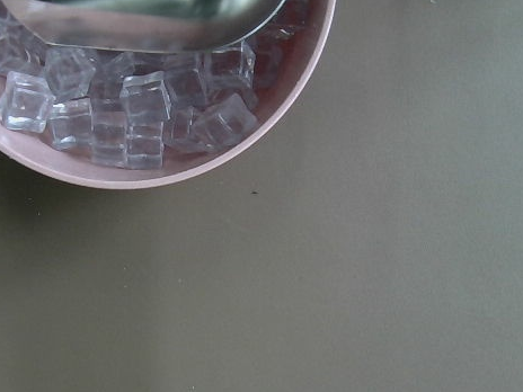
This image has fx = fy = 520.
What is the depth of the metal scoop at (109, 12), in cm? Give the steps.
Real size ≈ 13.1 cm
Edge pixels: (11, 12), (274, 12)
Apparent size = 274 − 11 = 263 px
Distance = focal length × real size ÷ apparent size = 520 × 13.1 ÷ 263 = 25.9 cm
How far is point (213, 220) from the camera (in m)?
0.339
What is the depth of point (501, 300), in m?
0.331
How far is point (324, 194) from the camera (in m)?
0.335
